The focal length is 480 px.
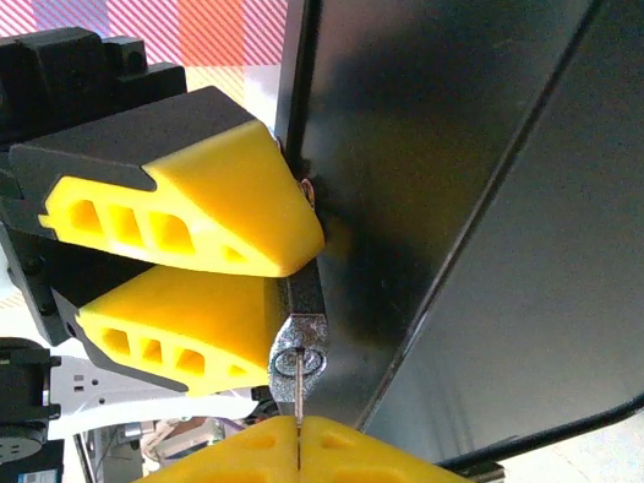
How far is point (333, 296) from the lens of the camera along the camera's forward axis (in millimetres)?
130

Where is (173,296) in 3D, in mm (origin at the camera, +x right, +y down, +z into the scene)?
(-43, 16, 136)

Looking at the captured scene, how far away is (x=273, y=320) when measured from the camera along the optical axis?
0.368 ft

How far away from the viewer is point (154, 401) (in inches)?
17.24

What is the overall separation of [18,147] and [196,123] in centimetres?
4.1

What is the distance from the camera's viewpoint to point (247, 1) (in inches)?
25.98

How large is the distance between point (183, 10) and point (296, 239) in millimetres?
636

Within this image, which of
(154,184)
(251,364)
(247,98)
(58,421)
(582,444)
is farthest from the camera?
(247,98)

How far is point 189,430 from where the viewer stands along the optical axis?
4.663 ft

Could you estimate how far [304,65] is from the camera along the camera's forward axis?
12.3 cm

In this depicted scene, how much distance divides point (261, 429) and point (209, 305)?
5.7cm

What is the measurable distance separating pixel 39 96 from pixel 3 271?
2.41 inches

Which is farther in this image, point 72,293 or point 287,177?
point 72,293

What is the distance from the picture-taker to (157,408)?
0.45 metres

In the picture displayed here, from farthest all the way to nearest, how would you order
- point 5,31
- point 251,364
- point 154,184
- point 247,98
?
point 247,98
point 5,31
point 251,364
point 154,184

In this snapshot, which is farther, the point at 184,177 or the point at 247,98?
the point at 247,98

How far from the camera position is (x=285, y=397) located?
11.3cm

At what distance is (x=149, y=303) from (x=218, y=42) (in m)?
0.62

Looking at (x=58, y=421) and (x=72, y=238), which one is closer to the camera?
(x=72, y=238)

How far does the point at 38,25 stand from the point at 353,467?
0.70 metres

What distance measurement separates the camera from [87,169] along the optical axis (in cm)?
10.3

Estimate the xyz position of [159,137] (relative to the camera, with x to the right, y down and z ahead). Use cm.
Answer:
(-3.7, -2.3, 10.8)

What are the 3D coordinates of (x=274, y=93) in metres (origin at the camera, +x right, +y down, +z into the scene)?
(-0.071, -0.220, 0.724)
